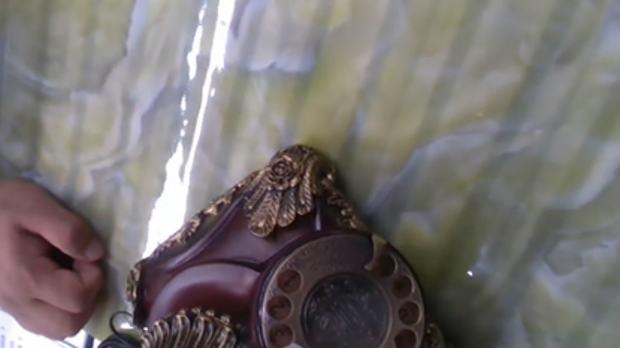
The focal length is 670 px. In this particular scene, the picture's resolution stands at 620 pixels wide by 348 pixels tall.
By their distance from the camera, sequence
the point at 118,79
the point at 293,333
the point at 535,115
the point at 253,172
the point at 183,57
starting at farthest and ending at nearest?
the point at 118,79 → the point at 183,57 → the point at 253,172 → the point at 535,115 → the point at 293,333

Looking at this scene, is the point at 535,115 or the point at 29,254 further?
the point at 29,254

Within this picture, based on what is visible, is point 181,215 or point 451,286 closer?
point 451,286

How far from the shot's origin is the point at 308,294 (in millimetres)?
323

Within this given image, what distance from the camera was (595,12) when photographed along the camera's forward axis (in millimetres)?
317

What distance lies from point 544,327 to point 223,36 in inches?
9.77

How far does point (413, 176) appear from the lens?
0.378 metres

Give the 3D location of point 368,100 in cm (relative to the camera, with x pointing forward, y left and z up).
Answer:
(37.7, -3.2, 4.1)

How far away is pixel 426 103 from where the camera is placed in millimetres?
363

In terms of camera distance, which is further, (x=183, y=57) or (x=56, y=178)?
(x=56, y=178)

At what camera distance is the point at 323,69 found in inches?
15.12

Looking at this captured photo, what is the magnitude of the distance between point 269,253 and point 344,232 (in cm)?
5.3

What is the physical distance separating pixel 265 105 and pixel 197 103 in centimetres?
5.0

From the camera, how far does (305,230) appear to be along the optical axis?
1.192ft

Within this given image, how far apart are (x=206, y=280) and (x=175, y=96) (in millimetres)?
131

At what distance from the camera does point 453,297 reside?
1.277 ft

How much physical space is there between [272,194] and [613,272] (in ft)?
0.590

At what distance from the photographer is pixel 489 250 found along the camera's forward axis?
371 mm

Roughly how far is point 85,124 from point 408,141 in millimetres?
237

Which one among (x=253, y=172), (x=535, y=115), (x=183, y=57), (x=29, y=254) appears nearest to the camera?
(x=535, y=115)

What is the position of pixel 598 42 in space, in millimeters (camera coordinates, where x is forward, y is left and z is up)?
(319, -133, 61)

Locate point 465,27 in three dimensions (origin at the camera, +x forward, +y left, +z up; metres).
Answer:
(0.344, -0.078, 0.073)

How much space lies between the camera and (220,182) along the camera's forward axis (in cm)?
43.9
